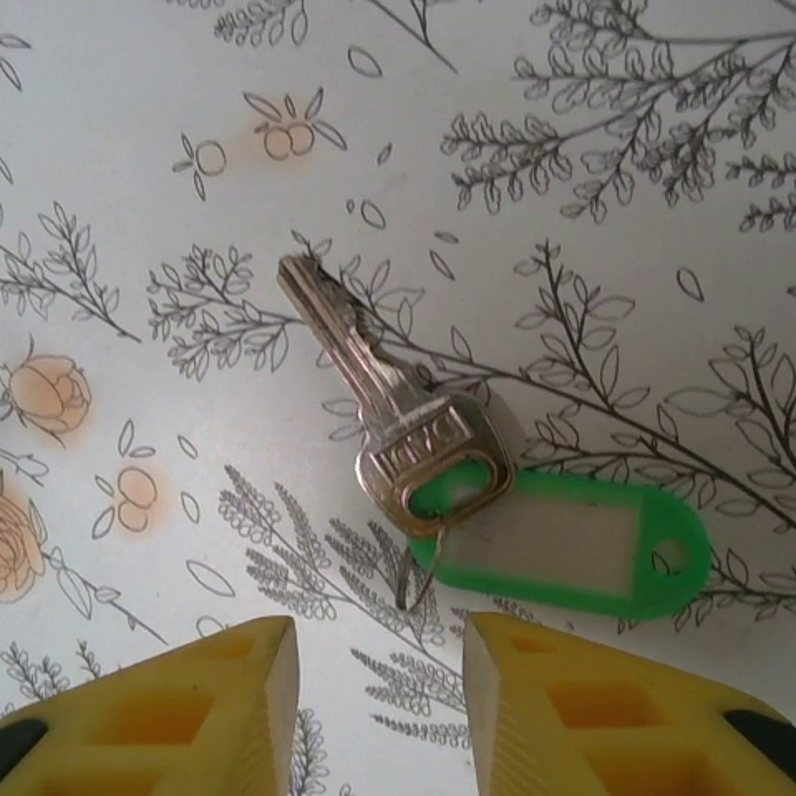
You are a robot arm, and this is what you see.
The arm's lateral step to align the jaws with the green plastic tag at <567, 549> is 3.1 cm to the right.
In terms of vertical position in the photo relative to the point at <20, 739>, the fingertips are further up.
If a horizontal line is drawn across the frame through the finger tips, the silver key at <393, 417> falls above it.
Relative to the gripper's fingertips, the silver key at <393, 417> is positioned 0.3 cm to the right, 2.1 cm up and 3.1 cm forward.
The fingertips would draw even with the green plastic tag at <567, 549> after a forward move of 1.7 cm.
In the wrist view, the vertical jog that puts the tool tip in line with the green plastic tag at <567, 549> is 0.4 cm up.
